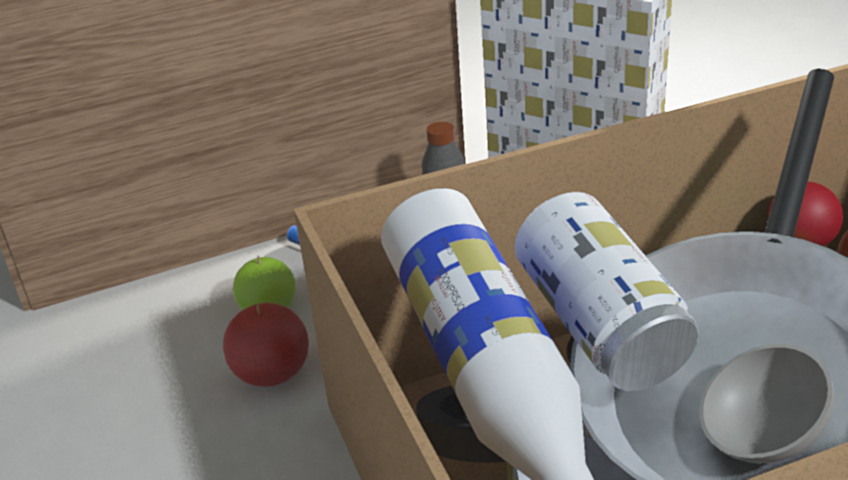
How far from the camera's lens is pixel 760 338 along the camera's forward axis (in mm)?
788

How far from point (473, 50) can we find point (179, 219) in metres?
0.634

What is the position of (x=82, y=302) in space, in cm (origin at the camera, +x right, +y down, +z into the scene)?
(-37.5, 6.9, 112.8)

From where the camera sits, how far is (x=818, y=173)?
102.8 centimetres

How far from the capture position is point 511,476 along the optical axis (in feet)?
2.805

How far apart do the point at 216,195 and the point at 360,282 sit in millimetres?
318

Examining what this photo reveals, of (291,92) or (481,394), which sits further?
(291,92)

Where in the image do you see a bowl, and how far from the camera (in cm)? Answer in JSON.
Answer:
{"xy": [767, 403], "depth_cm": 74.2}

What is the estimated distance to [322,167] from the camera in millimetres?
1180

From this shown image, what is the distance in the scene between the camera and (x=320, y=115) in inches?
45.09

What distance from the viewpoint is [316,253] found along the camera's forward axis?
785mm

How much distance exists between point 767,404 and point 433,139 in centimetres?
48.8

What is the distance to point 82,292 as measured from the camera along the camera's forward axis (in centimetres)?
113.5

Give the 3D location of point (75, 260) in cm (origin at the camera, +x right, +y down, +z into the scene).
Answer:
(-37.7, 2.2, 111.3)

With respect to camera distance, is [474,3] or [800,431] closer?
[800,431]

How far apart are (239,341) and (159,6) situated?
0.342 metres

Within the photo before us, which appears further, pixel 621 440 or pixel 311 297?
pixel 311 297

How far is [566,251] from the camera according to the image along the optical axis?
2.445 ft
